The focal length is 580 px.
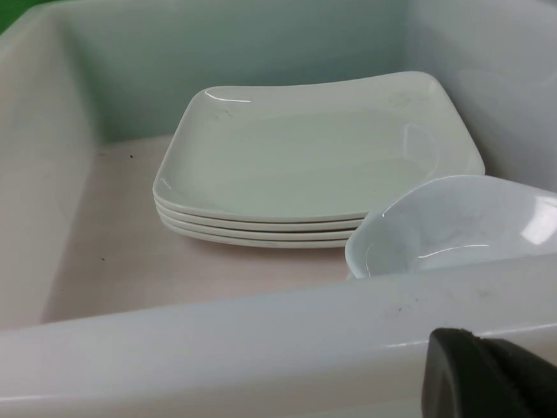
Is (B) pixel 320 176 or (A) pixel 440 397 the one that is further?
(B) pixel 320 176

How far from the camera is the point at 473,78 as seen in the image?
1.545ft

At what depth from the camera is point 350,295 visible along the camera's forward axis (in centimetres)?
15.7

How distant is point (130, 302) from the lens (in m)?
0.380

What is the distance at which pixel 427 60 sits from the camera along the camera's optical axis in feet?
1.826

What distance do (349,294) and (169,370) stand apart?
0.171 ft

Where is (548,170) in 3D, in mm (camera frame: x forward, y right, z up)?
(379, 173, 24)

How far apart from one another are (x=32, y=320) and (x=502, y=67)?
369 millimetres

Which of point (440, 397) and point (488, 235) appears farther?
point (488, 235)

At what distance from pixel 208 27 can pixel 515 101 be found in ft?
0.959

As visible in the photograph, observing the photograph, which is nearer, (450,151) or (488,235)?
(488,235)

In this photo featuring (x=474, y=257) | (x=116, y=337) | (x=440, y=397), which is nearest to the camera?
(x=440, y=397)

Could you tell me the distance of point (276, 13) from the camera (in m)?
0.561

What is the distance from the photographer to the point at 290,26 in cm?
57.0

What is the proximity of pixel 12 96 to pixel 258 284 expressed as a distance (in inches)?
8.74

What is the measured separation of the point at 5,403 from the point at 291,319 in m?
0.072

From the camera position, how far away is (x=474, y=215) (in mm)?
325

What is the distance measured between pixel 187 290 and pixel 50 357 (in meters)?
0.241

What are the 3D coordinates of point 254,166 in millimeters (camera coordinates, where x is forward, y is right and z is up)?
(479, -20, 36)

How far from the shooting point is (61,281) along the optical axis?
406 mm

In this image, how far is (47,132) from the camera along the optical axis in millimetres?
463

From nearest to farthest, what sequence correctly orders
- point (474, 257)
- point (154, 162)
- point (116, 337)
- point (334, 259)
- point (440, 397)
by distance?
point (440, 397)
point (116, 337)
point (474, 257)
point (334, 259)
point (154, 162)

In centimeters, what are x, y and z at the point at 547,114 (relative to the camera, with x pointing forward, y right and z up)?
(37.7, 17.0, 6.0)
